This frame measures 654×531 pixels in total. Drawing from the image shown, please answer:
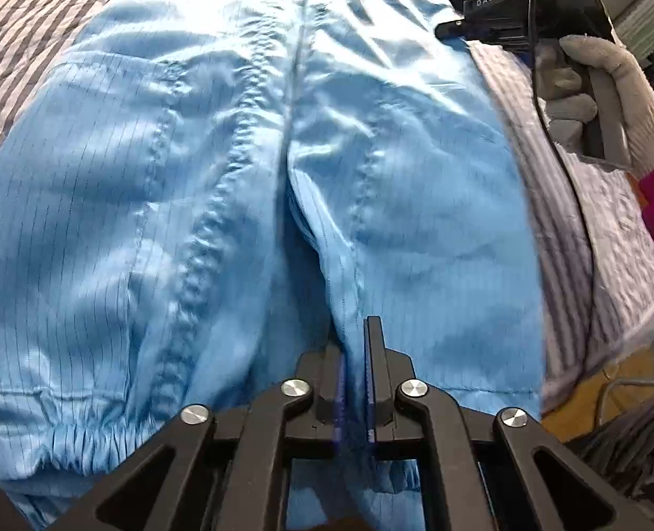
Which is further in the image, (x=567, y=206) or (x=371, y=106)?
(x=567, y=206)

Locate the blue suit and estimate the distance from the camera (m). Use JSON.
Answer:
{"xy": [227, 185], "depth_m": 0.128}

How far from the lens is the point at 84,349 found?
91 mm

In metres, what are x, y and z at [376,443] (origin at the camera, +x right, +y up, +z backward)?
(0.011, -0.044, -0.071)

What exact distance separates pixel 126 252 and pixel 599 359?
0.357 metres

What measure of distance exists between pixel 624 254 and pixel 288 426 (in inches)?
17.90

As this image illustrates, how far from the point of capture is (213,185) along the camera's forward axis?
0.423ft

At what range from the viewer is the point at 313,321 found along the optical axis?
125 millimetres

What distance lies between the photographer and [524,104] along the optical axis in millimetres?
315

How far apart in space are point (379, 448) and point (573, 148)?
251 millimetres

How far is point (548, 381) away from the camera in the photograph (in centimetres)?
18.4

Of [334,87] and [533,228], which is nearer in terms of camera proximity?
[334,87]

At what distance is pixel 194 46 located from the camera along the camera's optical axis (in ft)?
0.488

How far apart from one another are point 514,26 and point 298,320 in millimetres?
260

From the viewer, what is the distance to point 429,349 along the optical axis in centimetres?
13.7

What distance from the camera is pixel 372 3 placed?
22.7 centimetres

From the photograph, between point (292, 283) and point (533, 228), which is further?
point (533, 228)

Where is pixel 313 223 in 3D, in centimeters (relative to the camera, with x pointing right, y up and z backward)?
(-0.6, 1.7, -13.2)
